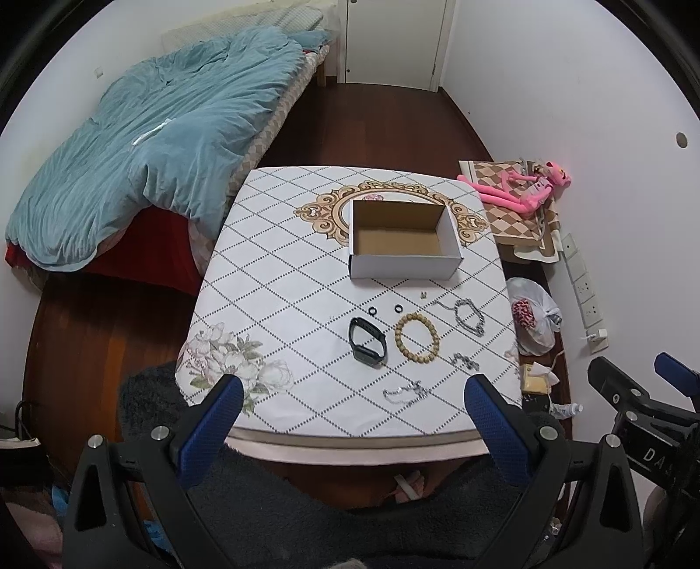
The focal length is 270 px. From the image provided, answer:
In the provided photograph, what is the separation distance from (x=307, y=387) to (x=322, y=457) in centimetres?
11.2

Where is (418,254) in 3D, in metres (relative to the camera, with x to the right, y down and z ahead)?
(0.110, -0.072, 0.434)

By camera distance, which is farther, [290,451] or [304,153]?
[304,153]

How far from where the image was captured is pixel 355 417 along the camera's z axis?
1.159ft

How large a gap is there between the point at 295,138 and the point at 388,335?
140.6 cm

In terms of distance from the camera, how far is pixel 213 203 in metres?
0.470

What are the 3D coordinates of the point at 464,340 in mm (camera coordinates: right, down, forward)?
(164, 63, 367)

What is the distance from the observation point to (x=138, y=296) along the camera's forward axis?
0.966m

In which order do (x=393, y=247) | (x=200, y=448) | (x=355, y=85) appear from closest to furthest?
(x=200, y=448)
(x=393, y=247)
(x=355, y=85)

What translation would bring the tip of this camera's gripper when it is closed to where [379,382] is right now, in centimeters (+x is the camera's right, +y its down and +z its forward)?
(3.9, 8.6, 23.6)

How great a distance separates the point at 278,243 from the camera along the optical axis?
1.601 feet

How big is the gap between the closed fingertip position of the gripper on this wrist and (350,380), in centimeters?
25.8

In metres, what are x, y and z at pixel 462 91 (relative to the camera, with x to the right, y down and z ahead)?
(0.800, -1.495, 1.396)

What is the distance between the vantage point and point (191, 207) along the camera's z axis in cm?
46.6

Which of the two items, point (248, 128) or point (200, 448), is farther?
point (248, 128)

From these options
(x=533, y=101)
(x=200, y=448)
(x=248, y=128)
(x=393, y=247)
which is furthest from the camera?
(x=533, y=101)

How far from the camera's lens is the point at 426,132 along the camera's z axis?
1.188m

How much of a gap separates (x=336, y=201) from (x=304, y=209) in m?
0.065

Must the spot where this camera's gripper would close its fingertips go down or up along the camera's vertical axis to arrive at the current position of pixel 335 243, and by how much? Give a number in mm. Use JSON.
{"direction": "up", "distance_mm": 129}

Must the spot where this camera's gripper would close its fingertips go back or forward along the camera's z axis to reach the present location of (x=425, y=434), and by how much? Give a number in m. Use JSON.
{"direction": "forward", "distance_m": 0.199}

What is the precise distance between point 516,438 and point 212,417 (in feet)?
0.348

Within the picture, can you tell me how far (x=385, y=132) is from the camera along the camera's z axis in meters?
1.228

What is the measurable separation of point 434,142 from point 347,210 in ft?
3.296

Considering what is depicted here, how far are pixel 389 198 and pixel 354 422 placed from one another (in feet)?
1.289

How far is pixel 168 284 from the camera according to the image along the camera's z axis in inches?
31.03

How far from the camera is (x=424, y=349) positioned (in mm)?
373

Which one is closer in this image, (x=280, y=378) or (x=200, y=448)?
(x=200, y=448)
